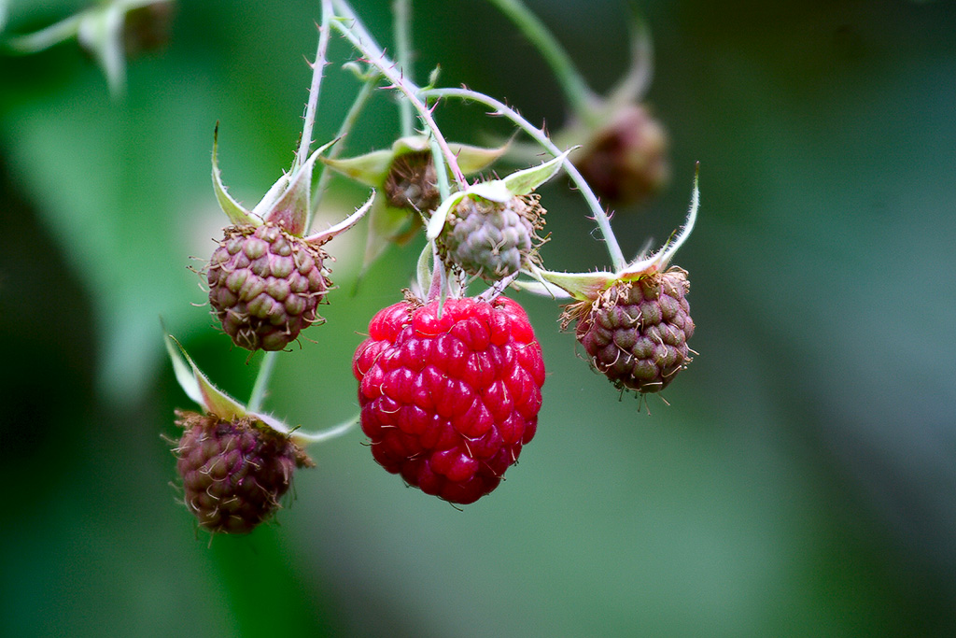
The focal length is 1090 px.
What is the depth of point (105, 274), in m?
0.137
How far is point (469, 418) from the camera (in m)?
0.096
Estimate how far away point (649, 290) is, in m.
0.097
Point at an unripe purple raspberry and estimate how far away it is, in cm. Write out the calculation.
Location: (233, 471)
Endpoints: (179, 443), (282, 494)
Size in pixels = √((282 - 179)² + (494 - 443)²) = 115 px
Physical size ≈ 1.1 cm
Distance = focal length × physical size / size in pixels = 1090 × 1.1 / 115 = 10.4 cm
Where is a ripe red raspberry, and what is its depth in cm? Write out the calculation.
Location: (449, 392)
Endpoints: (442, 497), (456, 301)
Size in pixels = √((456 - 442)² + (497 - 301)²) = 196 px
Physical size ≈ 1.8 cm
Distance = focal length × physical size / size in pixels = 1090 × 1.8 / 196 = 10.0 cm
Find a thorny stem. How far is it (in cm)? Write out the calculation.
Location: (554, 151)
Endpoints: (448, 88), (626, 261)
Size in pixels = √((626 - 448)² + (261 - 88)²) = 248 px
Physical size ≈ 2.2 cm
Distance = focal length × physical size / size in pixels = 1090 × 2.2 / 248 = 9.7 cm
